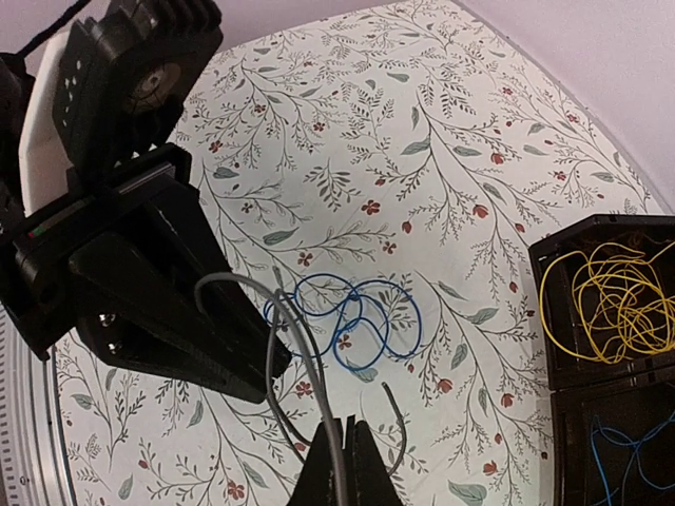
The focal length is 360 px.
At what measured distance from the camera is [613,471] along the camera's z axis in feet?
0.643

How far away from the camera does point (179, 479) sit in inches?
9.45

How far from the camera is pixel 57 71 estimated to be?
0.062 meters

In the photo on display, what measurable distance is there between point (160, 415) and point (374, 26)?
591 millimetres

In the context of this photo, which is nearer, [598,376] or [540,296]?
[598,376]

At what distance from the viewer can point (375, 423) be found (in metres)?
0.251

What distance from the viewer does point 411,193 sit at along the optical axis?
341mm

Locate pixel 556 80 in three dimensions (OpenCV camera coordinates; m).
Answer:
(0.308, -0.242, 0.407)

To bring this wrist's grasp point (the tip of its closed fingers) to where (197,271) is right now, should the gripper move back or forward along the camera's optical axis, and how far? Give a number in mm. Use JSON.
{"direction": "forward", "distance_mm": 25}

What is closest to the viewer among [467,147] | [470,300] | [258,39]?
[470,300]

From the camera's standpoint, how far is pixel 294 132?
0.396 m

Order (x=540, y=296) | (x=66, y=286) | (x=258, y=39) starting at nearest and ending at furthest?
1. (x=66, y=286)
2. (x=540, y=296)
3. (x=258, y=39)

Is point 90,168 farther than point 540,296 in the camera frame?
No

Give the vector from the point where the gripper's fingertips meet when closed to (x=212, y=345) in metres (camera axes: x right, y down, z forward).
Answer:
(-0.043, -0.022, 0.016)

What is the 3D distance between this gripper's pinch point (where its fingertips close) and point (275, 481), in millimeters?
197

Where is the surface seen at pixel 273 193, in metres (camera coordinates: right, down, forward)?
(-0.066, -0.058, 0.359)

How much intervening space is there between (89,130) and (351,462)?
9.8cm

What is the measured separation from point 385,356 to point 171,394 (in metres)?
0.189

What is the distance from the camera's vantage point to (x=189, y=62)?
0.076 m

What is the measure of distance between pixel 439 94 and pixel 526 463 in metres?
0.403

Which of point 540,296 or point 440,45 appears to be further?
point 440,45

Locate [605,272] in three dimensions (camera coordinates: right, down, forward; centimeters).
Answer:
(24.4, 2.0, 26.6)

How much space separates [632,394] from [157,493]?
41.8cm

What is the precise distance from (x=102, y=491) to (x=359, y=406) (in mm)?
261

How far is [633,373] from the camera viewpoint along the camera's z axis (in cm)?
17.0

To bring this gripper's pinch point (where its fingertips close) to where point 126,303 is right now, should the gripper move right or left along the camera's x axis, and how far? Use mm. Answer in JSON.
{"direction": "left", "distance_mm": 67}

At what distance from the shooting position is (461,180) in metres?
0.342
